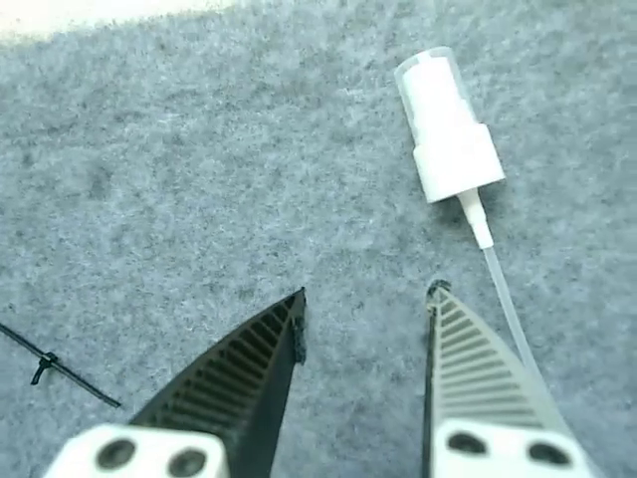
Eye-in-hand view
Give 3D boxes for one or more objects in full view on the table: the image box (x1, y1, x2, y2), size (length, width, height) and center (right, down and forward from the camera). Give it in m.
1. white spray bottle nozzle: [395, 47, 505, 249], [0.063, 0.021, 0.020], [0.038, -0.027, 0.132] m

